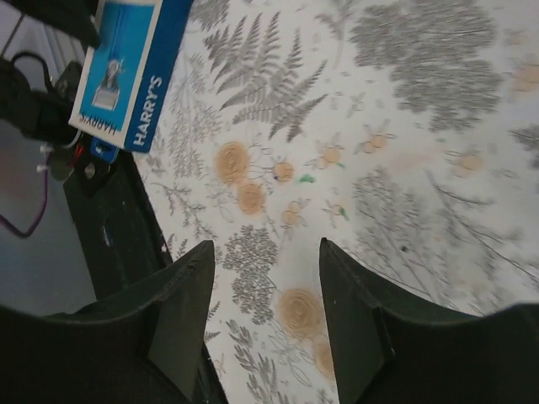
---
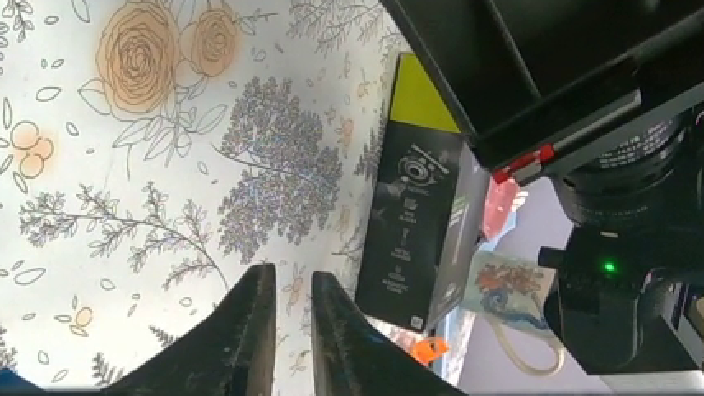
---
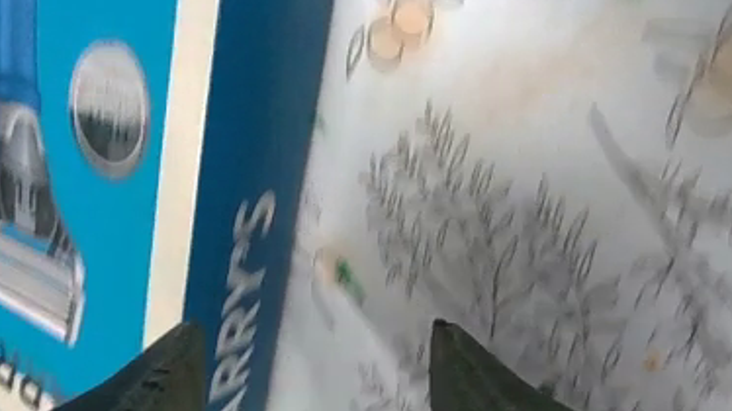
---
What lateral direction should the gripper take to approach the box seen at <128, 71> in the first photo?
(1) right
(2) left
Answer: 2
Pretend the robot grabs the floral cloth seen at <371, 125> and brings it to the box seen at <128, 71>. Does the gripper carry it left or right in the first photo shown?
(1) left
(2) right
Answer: 1
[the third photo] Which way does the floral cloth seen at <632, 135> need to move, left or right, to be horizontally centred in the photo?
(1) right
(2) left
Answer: 2
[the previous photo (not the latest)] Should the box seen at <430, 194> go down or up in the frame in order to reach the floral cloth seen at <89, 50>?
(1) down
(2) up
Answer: 2
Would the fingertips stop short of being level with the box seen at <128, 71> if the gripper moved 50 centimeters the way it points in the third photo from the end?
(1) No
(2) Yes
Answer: 1
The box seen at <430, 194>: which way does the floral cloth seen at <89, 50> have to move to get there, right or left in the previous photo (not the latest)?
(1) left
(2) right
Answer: 2
